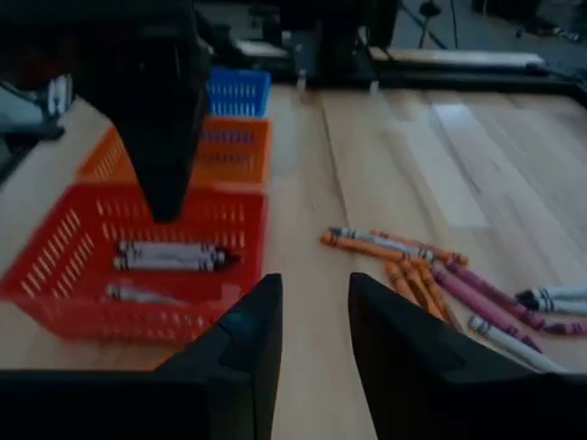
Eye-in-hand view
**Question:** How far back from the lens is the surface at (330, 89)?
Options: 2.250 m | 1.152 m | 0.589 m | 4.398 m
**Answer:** 0.589 m

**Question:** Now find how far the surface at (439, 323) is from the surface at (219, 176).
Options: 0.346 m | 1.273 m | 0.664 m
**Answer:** 0.346 m

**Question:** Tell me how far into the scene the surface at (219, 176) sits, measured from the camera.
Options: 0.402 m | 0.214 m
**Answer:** 0.402 m

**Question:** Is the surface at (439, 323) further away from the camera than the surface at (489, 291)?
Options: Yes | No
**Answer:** No

